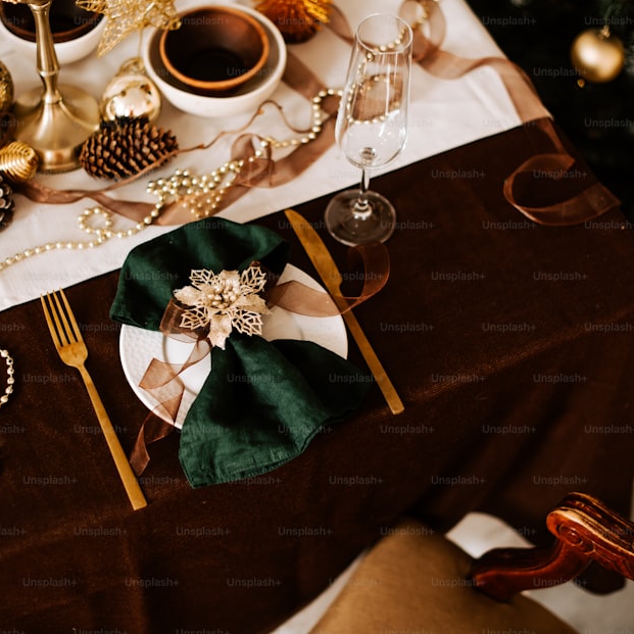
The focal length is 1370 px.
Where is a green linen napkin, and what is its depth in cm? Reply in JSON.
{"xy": [249, 369], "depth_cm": 116.1}
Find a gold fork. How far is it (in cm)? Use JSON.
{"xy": [77, 360], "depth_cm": 120.5}
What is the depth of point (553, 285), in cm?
127.5
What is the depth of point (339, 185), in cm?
133.2
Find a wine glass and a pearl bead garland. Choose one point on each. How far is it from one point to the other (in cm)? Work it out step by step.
Wine glass: pixel (372, 126), depth ~ 122.6 cm
Pearl bead garland: pixel (100, 232), depth ~ 128.7 cm
Offset across the image ~ 26.9 cm
Depth offset = 128.7 - 122.6 = 6.1 cm
Total distance = sqrt(offset across the image**2 + depth offset**2) = sqrt(26.9**2 + 6.1**2) = 27.6 cm
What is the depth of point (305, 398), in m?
1.144
